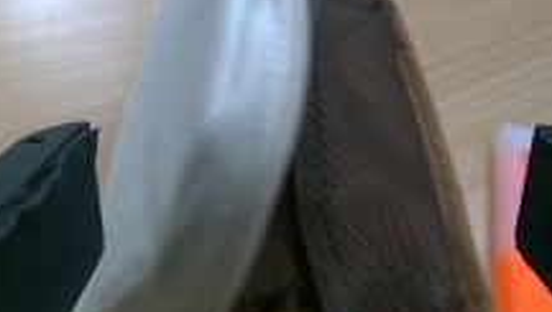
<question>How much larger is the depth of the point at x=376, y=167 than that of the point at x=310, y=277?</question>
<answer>39 millimeters</answer>
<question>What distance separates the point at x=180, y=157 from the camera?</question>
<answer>107 millimeters</answer>
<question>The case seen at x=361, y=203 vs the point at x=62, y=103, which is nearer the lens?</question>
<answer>the case seen at x=361, y=203</answer>
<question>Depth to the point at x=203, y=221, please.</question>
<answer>108 millimeters</answer>
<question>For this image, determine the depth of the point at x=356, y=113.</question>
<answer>213 millimeters</answer>
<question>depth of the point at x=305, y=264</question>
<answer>158 millimeters</answer>
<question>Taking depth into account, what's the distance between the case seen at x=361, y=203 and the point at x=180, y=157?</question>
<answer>85 millimeters</answer>
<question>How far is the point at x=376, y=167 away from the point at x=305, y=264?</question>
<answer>52 millimeters</answer>
